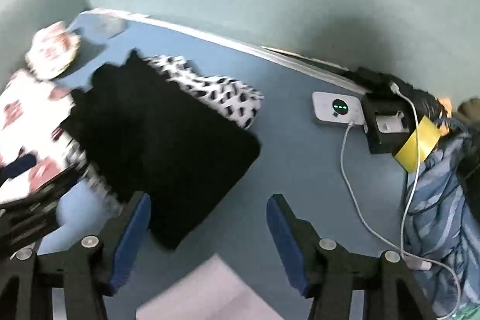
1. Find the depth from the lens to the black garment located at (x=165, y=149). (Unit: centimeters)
The camera is 31.4 centimeters from the black garment located at (x=165, y=149).
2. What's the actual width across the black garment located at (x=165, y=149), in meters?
That'd be about 0.179 meters.
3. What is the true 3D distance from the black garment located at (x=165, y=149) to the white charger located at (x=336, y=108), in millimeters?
approx 331 millimeters
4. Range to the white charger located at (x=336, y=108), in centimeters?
41.3 centimeters or so.
